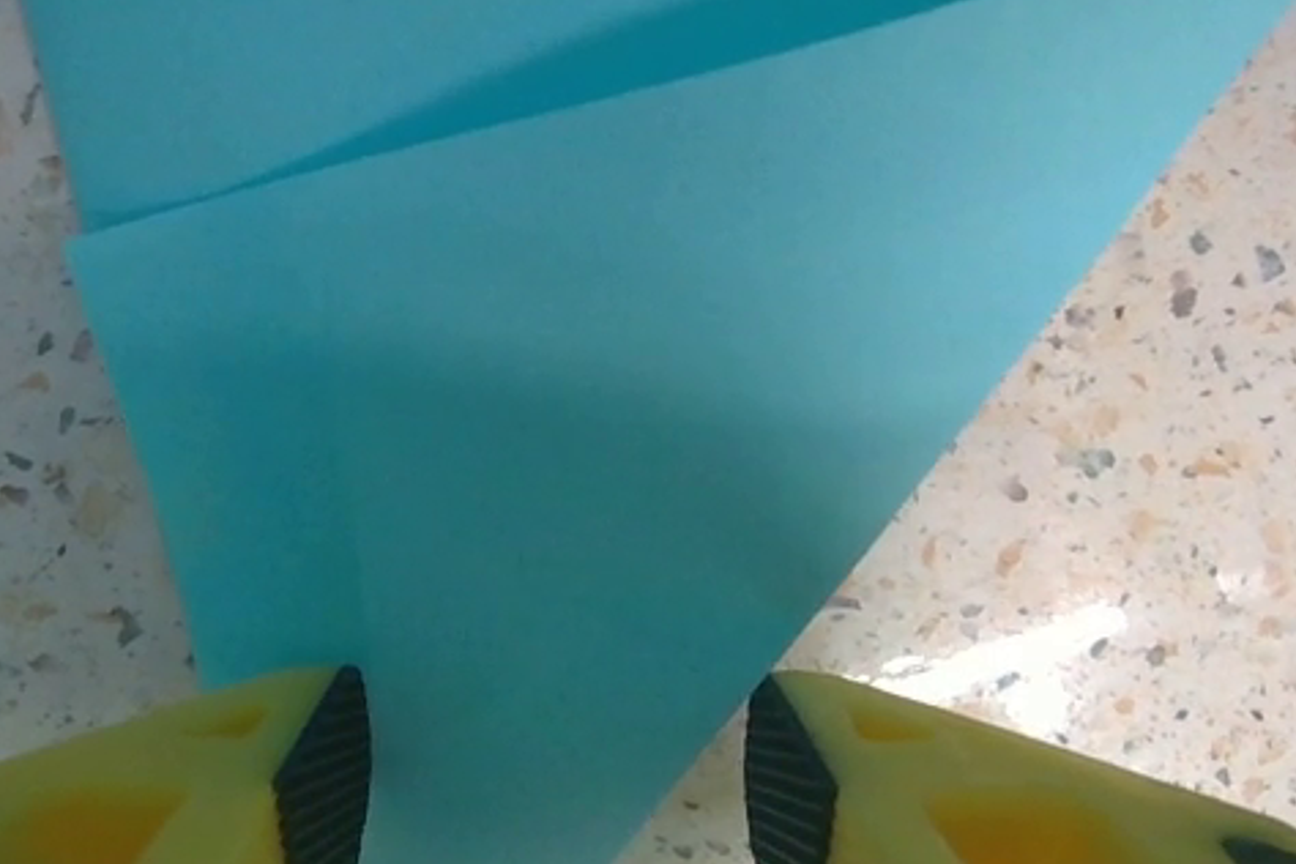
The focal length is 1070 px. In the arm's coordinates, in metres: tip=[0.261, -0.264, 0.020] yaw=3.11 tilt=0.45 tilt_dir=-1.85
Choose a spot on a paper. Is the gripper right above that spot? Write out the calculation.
Paper: pixel (531, 395)
Spot straight below the gripper: (544, 682)
Offset right in the picture ≈ -0.002 m
Offset up in the picture ≈ 0.028 m
Picture right, in the arm's axes = (cos(yaw), sin(yaw)) = (cos(3.11), sin(3.11)) = (-1.000, 0.032)
Picture up, in the arm's axes = (-sin(yaw), cos(yaw)) = (-0.032, -1.000)
Move = offset right × picture right + offset up × picture up = -0.002 × (-1.000, 0.032) + 0.028 × (-0.032, -1.000) = (0.001, -0.028) m
Target = tip + move = (0.261, -0.264) + (0.001, -0.028) = (0.262, -0.292) m
Length of the move = √(0.001² + (-0.028)²) = 0.028 m
Lined up (within 0.02 m)? 0.028 ≥ 0.02, so no
